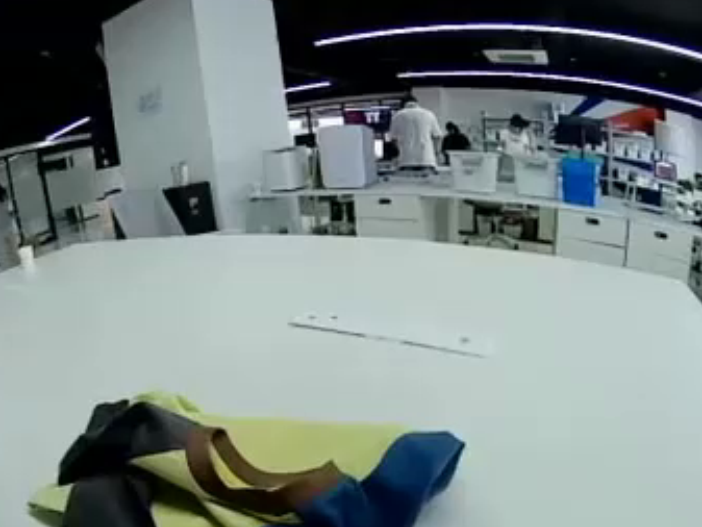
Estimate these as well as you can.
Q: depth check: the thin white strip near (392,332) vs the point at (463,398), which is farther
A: Probably the thin white strip near (392,332).
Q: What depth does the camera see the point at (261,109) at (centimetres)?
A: Maybe 322.1 cm.
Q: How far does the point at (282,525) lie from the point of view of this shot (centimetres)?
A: 24.7 cm or so.
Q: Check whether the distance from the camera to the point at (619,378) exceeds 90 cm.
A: No
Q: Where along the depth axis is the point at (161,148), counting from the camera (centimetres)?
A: Around 295.0 cm.
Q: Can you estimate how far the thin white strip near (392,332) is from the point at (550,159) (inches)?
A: It comes to 81.2 in.
